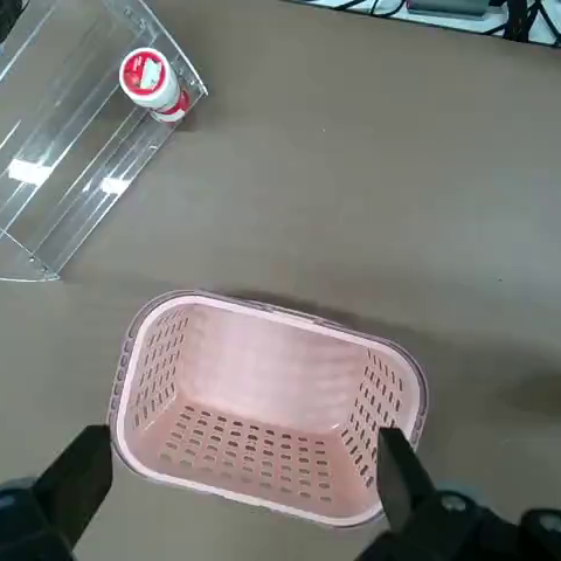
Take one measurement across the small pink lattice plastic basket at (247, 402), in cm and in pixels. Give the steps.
Actual size ~ 19.2 cm
Edges: (243, 501), (292, 311)
Size in pixels = sqrt((292 - 243)**2 + (501 - 311)**2) = 196 px
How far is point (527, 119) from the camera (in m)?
0.575
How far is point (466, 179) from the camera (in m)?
0.584
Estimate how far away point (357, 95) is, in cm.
57.6
